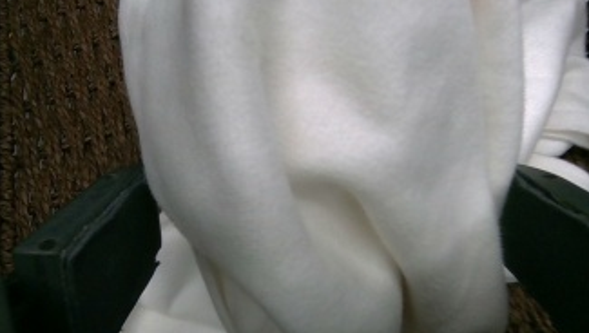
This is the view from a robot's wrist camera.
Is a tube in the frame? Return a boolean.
False

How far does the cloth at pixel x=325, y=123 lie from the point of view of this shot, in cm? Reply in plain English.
6.3 centimeters, roughly.

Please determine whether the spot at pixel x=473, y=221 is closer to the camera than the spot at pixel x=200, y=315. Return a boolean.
True

